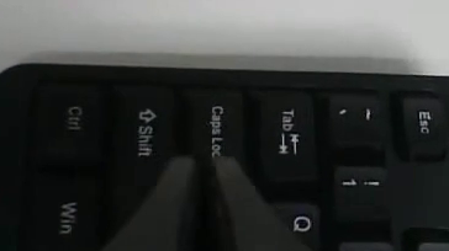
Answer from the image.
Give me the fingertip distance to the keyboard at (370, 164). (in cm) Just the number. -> 6.2
